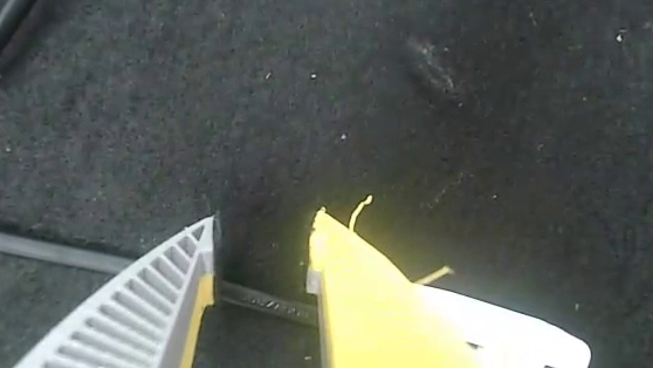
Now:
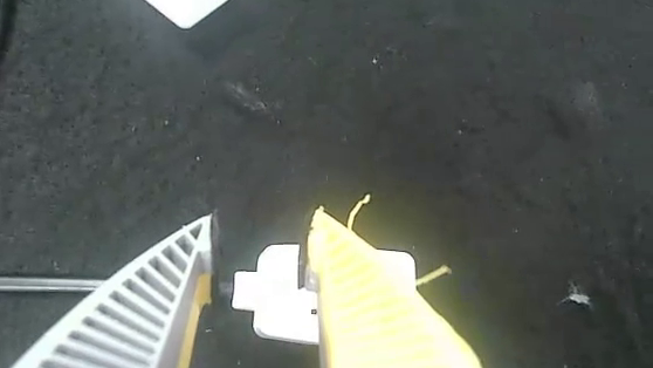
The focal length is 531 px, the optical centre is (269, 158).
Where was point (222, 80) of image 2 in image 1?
[402, 26]
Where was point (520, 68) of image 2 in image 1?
out of view
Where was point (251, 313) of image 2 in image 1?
hidden
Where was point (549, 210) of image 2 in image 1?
out of view
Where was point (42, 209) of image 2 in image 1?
[136, 168]
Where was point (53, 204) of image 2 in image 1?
[150, 164]
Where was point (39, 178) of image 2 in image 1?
[136, 125]
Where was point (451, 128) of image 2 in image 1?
out of view
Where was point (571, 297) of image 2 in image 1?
out of view
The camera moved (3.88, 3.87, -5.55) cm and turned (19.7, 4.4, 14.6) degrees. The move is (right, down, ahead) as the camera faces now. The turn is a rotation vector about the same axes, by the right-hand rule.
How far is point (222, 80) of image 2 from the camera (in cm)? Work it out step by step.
Match in image 1: (402, 26)
Lens distortion: small
Without the rotation = (402, 26) rotated by (-19.7, -4.4, -14.6) degrees = (343, 187)
Parallax in x = 343 - 222 = 121 px
Pixels from centre = 343 - 269 = 74 px
Depth = (focal length * move right - pixels from centre * move ahead) / parallax = (531 * 3.88 - 74 * (-5.55)) / 121 = (2060.28 - (-410.7)) / 121 = 2470.98 / 121 = 20.4 cm
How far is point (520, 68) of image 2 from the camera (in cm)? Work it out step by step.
Match in image 1: out of view, so can't triangulate
Depth by eye ~ 23.7 cm
